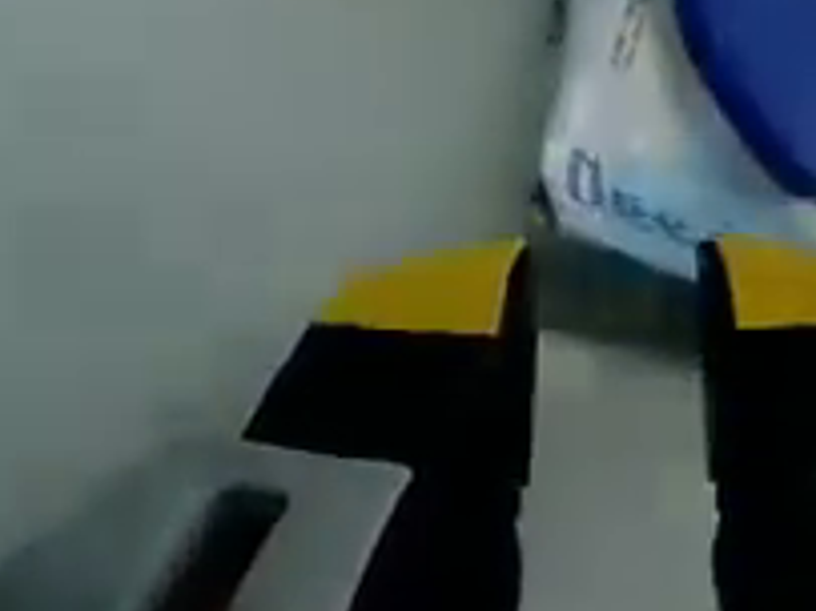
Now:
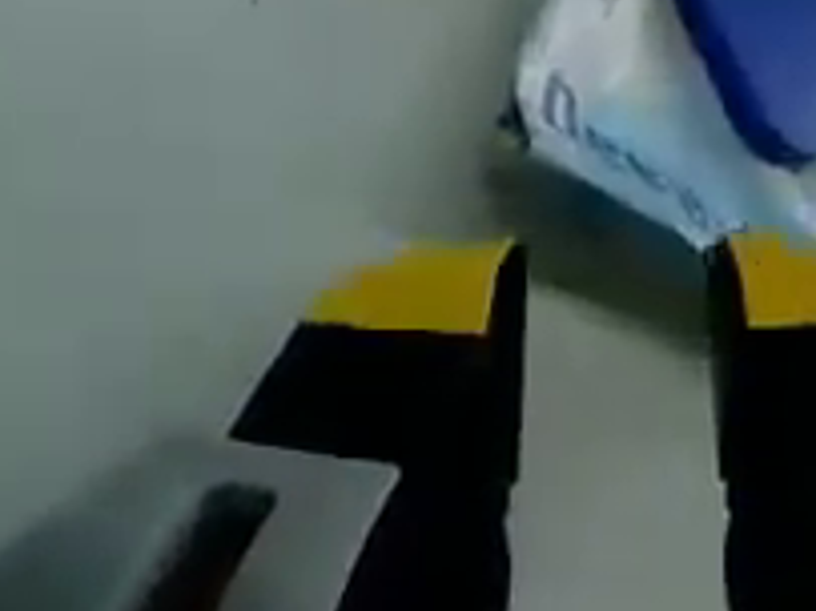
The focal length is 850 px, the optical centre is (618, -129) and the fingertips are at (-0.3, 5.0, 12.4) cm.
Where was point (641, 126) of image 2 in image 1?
[665, 183]
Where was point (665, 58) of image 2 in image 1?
[682, 110]
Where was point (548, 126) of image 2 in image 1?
[573, 201]
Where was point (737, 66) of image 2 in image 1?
[755, 107]
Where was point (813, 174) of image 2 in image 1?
out of view
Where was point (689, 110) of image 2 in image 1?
[711, 158]
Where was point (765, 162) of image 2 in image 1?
[793, 198]
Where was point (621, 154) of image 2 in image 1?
[647, 215]
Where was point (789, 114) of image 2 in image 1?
[812, 146]
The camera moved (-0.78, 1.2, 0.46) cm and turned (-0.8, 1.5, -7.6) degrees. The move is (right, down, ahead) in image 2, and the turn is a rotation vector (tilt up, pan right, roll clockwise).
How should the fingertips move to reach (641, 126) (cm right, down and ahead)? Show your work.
Match in image 1: (665, 183)
Lens distortion: too large to triangulate
Depth ≈ 15.8 cm
Right of the camera ≈ 0.4 cm
Down from the camera ≈ 4.9 cm
From the fingertips = (right, down, depth) − fingertips = (0.4, 4.9, 15.8) − (-0.3, 5.0, 12.4) = (0.7, -0.1, 3.4) cm
Between the fingers? no
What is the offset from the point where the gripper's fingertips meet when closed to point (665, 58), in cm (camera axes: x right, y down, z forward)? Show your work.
Match in image 1: (682, 110)
Lens distortion: too large to triangulate
Depth ≈ 17.4 cm
Right of the camera = (x − centre x) × depth / focal length = (665 − 618) × 17.4 / 850 = 1.0 cm
Down from the camera = (y − centre y) × depth / focal length = (58 − (-129)) × 17.4 / 850 = 3.8 cm
From the fingertips = (right, down, depth) − fingertips = (1.0, 3.8, 17.4) − (-0.3, 5.0, 12.4) = (1.3, -1.2, 5.0) cm
Between the fingers? no
